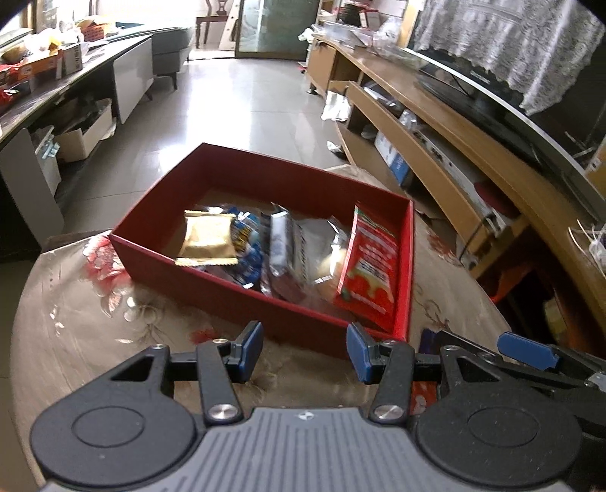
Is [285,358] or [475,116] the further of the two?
[475,116]

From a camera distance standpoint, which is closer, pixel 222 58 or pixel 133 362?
pixel 133 362

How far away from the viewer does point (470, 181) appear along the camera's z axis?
0.431m

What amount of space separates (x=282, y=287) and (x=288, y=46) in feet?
9.055

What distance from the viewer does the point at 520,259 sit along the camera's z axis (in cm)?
38.5

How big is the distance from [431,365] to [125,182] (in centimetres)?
96.8

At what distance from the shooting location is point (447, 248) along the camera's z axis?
37.2 centimetres

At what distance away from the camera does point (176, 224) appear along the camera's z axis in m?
0.319

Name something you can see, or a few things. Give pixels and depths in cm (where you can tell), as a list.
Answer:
- blue packet (248, 246): 26.3 cm
- long wooden TV stand (436, 151): 50.2 cm
- gold packet (206, 238): 23.4 cm
- dark counter (57, 87)
- silvery packet (288, 242): 23.4 cm
- red packet (369, 265): 25.1 cm

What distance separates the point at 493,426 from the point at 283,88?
182.7 cm

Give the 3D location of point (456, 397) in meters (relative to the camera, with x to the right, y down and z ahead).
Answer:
(0.040, 0.035, 0.060)

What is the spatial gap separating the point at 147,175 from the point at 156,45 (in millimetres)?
938

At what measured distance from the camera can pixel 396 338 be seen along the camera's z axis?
0.206 m

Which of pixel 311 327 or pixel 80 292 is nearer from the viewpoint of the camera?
pixel 311 327

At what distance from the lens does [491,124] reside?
1.678 feet

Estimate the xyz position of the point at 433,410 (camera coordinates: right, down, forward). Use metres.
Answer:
(0.031, 0.036, 0.056)

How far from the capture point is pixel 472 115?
50.5cm

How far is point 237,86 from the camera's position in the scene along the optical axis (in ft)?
4.691
